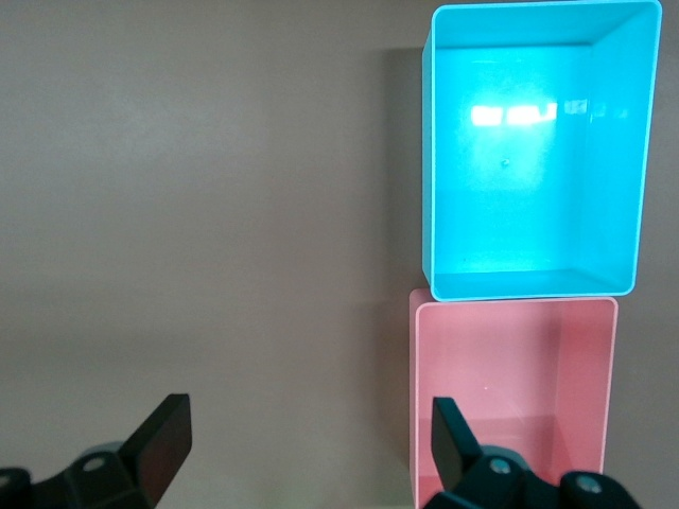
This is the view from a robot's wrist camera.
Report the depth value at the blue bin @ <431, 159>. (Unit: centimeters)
About 45.0 centimeters.
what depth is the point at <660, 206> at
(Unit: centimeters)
About 55.4 centimeters.
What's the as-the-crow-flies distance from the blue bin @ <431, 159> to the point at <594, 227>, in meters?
About 0.249 meters.
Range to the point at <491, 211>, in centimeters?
About 56.0 centimeters.
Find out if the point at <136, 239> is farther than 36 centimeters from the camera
Yes.
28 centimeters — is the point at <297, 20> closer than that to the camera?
No.
